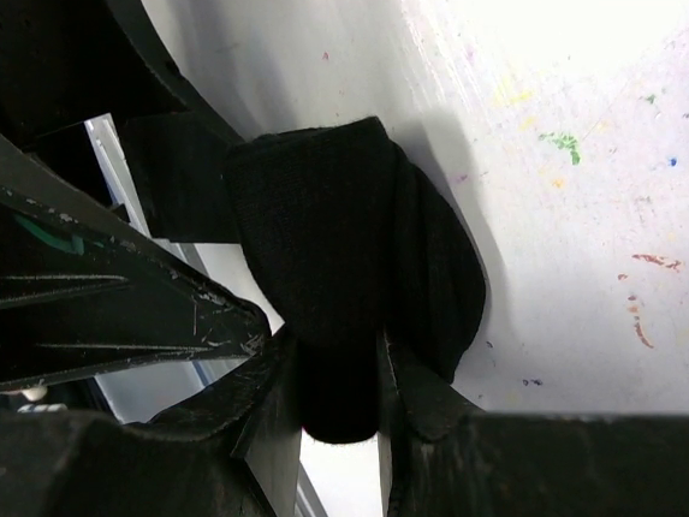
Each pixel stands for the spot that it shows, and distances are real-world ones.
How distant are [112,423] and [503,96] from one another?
105 millimetres

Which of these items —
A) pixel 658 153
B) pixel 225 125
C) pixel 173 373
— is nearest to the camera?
pixel 658 153

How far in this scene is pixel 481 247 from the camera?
131mm

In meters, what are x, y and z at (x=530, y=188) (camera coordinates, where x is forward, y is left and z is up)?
(0.114, -0.045, 0.017)

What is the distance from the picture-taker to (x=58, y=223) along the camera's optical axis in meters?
0.106

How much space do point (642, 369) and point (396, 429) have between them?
0.075 meters

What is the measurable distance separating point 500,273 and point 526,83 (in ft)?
0.163

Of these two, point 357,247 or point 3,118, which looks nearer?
point 357,247

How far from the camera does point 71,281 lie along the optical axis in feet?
0.381

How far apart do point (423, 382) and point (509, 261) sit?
0.052 meters

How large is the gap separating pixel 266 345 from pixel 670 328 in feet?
0.304

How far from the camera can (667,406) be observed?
10.9 cm

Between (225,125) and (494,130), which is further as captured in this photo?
(225,125)

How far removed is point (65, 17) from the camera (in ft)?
0.507

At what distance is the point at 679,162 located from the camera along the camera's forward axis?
9.0 cm

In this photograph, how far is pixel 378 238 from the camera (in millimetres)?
119

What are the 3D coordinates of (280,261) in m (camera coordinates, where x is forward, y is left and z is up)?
(0.115, 0.015, -0.001)

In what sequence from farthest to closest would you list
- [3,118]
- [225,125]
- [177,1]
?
[177,1] → [225,125] → [3,118]

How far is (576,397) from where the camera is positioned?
0.126 meters

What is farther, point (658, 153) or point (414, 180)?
point (414, 180)

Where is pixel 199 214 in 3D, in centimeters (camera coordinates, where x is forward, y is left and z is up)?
(18.1, 5.5, 1.7)

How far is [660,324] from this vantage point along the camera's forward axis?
4.06 inches

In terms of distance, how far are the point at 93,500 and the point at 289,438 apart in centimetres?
7.3
